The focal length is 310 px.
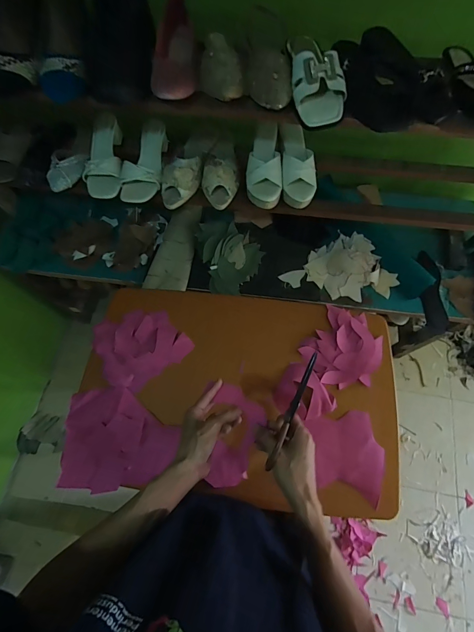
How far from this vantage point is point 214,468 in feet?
2.153

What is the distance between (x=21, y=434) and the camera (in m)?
1.311

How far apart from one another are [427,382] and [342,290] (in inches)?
31.70

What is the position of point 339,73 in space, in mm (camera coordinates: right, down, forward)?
(173, -411, 528)

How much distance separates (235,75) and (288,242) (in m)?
0.511

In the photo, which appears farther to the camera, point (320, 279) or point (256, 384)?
point (320, 279)

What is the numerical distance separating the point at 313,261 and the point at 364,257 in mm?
143

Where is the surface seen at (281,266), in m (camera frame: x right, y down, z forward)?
(0.136, -0.150, 0.950)

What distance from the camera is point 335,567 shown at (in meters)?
0.377

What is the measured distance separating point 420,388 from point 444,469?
0.326 meters

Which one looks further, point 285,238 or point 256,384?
point 285,238

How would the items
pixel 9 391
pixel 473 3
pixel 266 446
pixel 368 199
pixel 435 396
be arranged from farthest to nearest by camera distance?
pixel 435 396 → pixel 9 391 → pixel 368 199 → pixel 473 3 → pixel 266 446

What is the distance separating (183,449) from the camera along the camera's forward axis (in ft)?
1.560

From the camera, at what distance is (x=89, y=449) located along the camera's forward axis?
2.198ft

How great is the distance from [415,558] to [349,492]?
87.1 cm

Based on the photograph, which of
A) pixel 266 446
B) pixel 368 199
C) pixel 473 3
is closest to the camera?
pixel 266 446

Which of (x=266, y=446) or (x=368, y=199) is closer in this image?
(x=266, y=446)

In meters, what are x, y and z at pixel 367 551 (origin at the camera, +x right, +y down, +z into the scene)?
(0.498, 0.895, 1.185)

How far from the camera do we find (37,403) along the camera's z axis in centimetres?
135.3

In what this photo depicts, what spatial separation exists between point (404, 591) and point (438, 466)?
0.468 metres

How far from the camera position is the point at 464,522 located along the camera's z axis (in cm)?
120.5

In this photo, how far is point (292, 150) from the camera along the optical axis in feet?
2.406

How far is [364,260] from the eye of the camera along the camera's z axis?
890 millimetres
